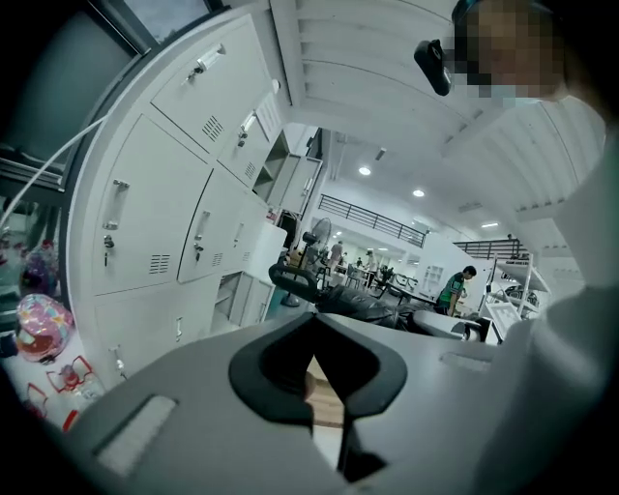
whats closer to the camera pixel column 332, row 189 or pixel column 416, row 312
Options: pixel column 416, row 312 | pixel column 332, row 189
pixel column 416, row 312
Estimate depth: pixel column 268, row 301.
Options: 87.7 cm | 48.6 cm
87.7 cm
Say the depth of pixel column 338, row 189.
Options: 1162.5 cm | 541.5 cm | 2495.5 cm
541.5 cm
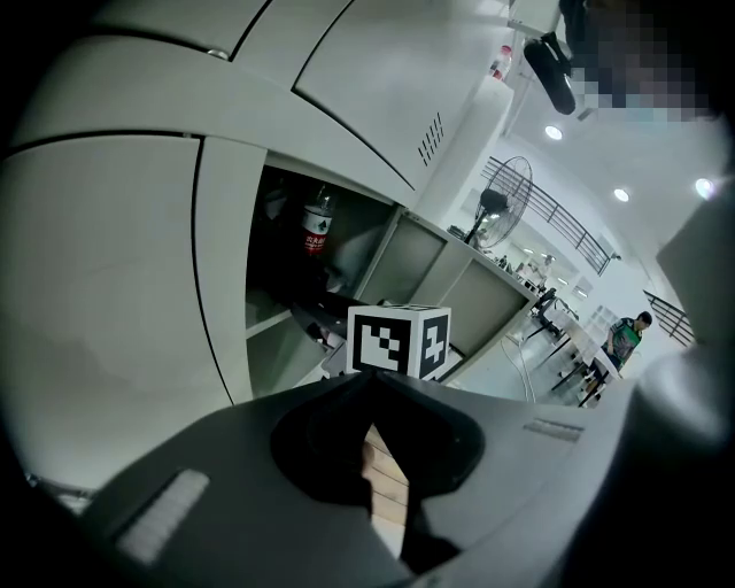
whats closer to the camera pixel column 438, row 145 or pixel column 349, row 268
Options: pixel column 438, row 145 | pixel column 349, row 268
pixel column 438, row 145
Estimate depth: pixel column 500, row 165.
Options: 352.2 cm | 698.7 cm | 2750.0 cm | 1386.2 cm
352.2 cm
Say the depth of pixel column 262, row 163.
Options: 21.3 cm | 9.4 cm | 6.3 cm | 14.2 cm
6.3 cm
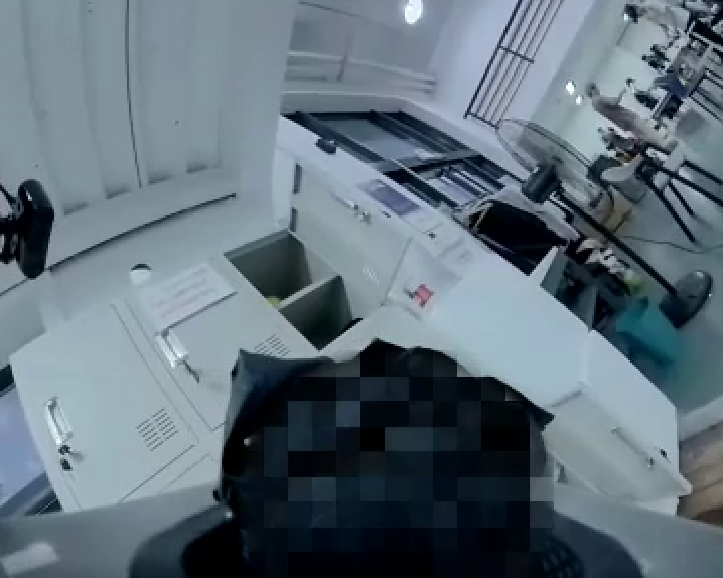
whats closer to the camera pixel column 570, row 81 or pixel column 621, row 220
Options: pixel column 621, row 220 | pixel column 570, row 81
pixel column 621, row 220
Estimate depth: pixel column 603, row 264.
Options: 416.5 cm | 92.5 cm | 196.3 cm | 883.8 cm
196.3 cm
Say the depth of pixel column 228, row 79.
Options: 31.0 cm | 64.7 cm | 135.3 cm | 282.8 cm
135.3 cm
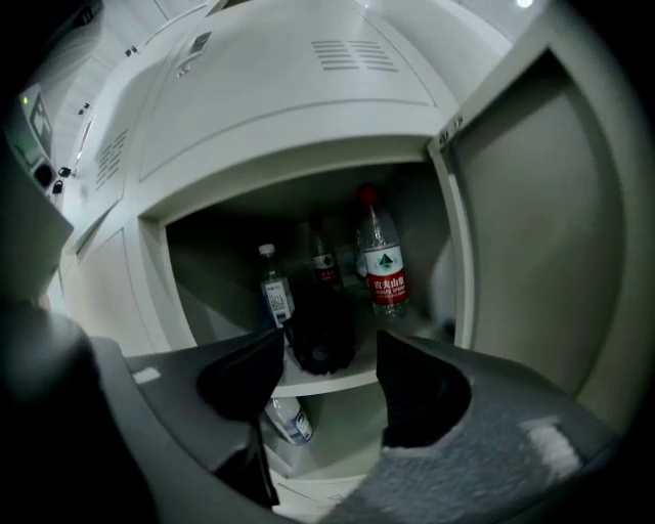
whats closer to the camera pixel column 261, row 171 or pixel column 329, row 253
Options: pixel column 329, row 253 | pixel column 261, row 171
pixel column 261, row 171
Estimate depth: pixel column 261, row 172.
Options: 9.0 cm | 4.9 cm
9.0 cm
Say the depth of pixel column 373, row 264.
Options: 72.4 cm | 41.0 cm | 13.2 cm | 23.3 cm
23.3 cm
